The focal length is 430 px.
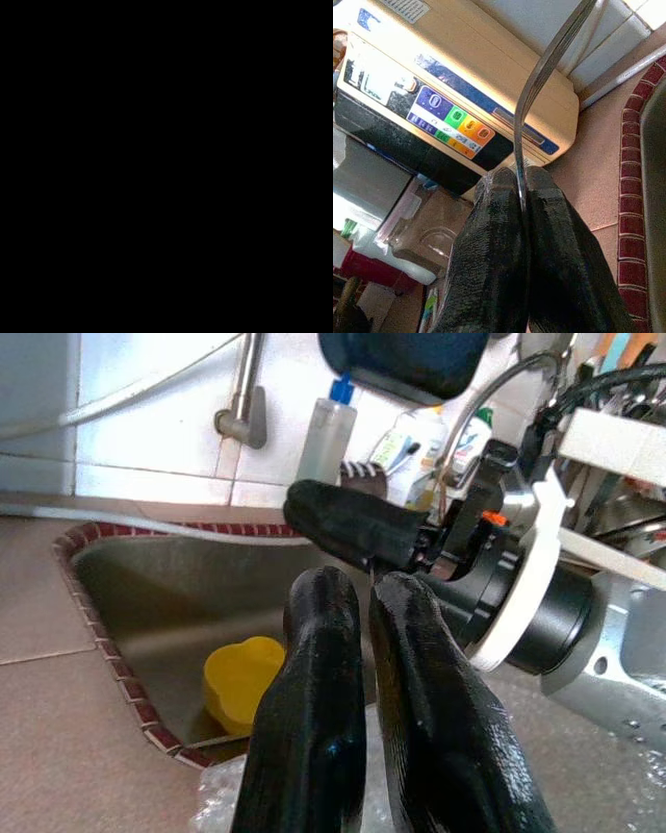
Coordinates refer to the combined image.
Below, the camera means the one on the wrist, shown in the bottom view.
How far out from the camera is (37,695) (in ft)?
0.70

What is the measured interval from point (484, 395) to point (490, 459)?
741 mm

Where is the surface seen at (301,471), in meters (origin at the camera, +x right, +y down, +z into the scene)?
(-0.048, -0.165, 0.607)

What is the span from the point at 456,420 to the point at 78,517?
2.181 feet

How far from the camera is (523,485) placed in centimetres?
19.9

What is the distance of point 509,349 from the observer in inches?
31.07

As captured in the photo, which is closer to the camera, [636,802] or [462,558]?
[462,558]

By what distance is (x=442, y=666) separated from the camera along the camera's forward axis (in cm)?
6.6

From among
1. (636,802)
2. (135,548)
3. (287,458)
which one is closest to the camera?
(636,802)

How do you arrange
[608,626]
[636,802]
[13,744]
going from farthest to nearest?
[636,802] → [13,744] → [608,626]

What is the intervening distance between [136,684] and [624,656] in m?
0.24

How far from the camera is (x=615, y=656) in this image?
156 mm

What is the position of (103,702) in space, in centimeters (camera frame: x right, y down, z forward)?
(-12.4, 6.4, 22.4)

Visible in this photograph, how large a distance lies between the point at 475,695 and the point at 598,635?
0.13m

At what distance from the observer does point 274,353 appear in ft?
1.74

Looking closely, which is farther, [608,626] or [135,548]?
[135,548]

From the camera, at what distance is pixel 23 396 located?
382 millimetres

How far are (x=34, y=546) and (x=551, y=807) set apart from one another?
413mm

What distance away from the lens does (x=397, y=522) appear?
181 mm

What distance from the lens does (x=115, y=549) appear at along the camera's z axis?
0.41 m

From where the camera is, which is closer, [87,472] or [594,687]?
[594,687]

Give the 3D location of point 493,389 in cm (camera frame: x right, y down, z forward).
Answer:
(30.4, -37.1, 78.8)

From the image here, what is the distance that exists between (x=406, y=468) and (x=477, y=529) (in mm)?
543
